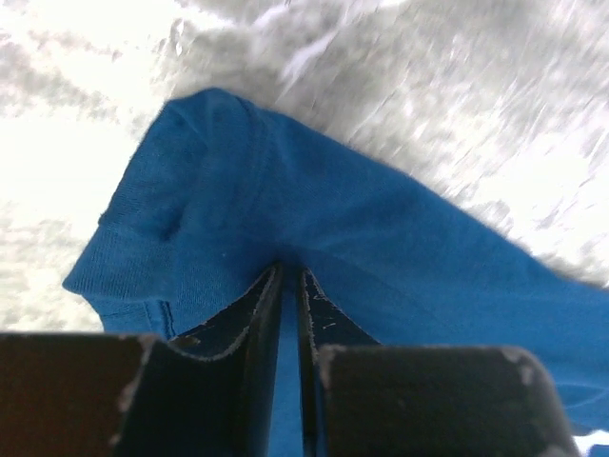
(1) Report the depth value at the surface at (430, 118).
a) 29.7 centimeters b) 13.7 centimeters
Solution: b
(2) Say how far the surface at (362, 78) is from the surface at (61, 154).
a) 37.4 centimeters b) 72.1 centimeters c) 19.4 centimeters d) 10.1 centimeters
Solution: d
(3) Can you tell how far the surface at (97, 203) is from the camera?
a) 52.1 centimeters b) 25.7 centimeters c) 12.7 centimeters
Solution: c
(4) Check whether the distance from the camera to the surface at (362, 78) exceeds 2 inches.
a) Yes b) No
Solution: a
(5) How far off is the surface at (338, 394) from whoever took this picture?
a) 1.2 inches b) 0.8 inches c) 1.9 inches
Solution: a
